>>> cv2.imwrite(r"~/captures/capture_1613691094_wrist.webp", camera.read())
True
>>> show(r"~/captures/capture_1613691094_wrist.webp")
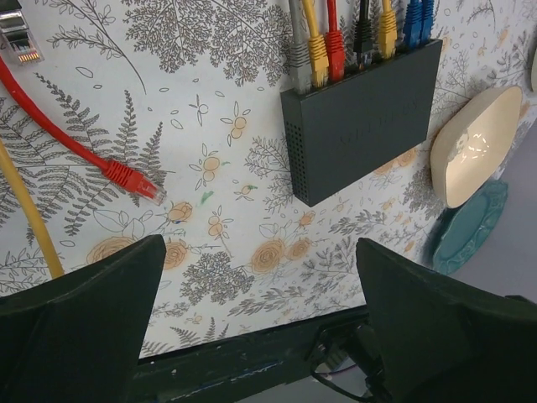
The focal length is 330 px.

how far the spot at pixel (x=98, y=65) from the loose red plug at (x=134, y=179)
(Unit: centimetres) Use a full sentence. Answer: The spot at pixel (x=98, y=65) and the loose red plug at (x=134, y=179) sit about 6.8cm from each other.
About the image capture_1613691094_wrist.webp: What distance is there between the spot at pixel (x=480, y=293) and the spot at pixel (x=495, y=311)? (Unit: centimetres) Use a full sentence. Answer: The direct distance between the spot at pixel (x=480, y=293) and the spot at pixel (x=495, y=311) works out to 2.0cm.
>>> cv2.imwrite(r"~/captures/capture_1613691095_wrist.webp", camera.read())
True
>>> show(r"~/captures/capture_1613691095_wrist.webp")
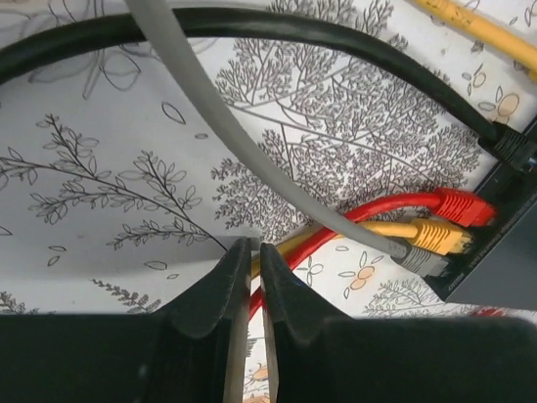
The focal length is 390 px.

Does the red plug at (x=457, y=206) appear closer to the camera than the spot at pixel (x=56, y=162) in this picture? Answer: no
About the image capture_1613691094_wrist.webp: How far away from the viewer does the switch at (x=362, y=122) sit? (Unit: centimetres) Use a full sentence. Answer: The switch at (x=362, y=122) is at a depth of 27.7cm.
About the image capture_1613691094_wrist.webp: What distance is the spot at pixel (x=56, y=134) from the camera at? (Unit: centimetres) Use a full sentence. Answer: Looking through the camera, the spot at pixel (x=56, y=134) is about 17.7cm away.
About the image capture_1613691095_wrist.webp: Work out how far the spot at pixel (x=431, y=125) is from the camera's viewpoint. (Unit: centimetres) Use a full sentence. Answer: The scene depth at the spot at pixel (x=431, y=125) is 14.9cm.
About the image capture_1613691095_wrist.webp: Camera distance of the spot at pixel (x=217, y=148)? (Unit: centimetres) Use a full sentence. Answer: The z-distance from the camera to the spot at pixel (x=217, y=148) is 12.2cm.
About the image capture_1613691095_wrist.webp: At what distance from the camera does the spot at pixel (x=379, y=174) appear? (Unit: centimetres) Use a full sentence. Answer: The spot at pixel (x=379, y=174) is at a depth of 15.4cm.
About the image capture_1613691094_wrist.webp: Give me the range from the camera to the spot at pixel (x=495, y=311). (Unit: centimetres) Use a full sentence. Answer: Seen from the camera, the spot at pixel (x=495, y=311) lies at a depth of 6.6cm.
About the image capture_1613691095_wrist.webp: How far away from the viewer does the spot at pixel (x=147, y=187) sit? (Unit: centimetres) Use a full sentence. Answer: The estimated depth of the spot at pixel (x=147, y=187) from the camera is 12.1cm.
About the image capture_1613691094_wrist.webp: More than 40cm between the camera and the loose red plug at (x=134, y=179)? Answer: no
